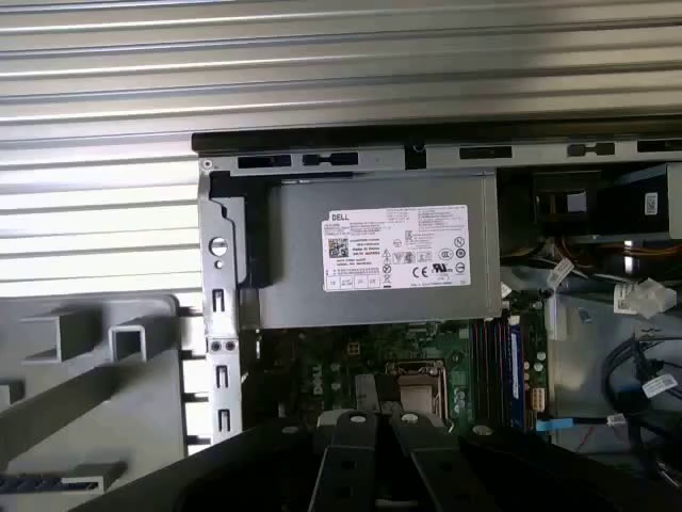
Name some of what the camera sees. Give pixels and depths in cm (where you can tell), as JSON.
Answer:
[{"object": "power supply", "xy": [373, 268], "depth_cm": 22.4}, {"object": "green motherboard", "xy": [352, 368]}]

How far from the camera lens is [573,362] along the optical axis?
1.257 feet

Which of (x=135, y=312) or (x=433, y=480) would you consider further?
(x=135, y=312)

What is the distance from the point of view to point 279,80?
1.227 feet

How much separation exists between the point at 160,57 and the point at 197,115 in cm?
6.3

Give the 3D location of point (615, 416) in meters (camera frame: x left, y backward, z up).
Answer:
(-0.237, -0.361, -0.135)

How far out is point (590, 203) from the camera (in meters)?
0.23

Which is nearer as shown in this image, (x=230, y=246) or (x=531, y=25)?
(x=230, y=246)

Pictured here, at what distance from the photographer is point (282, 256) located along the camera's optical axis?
0.731ft

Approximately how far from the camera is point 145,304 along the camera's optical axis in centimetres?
37.8

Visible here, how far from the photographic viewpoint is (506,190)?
374 mm

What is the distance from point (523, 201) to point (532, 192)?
161mm

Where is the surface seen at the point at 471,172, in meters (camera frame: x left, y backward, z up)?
(-0.068, -0.221, 0.046)

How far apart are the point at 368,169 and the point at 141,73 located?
28.0 cm

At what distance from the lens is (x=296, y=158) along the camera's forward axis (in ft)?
0.70

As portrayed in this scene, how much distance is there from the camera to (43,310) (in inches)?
14.79

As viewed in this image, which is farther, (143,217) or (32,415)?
(143,217)

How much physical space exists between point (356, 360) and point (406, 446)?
26.9 centimetres
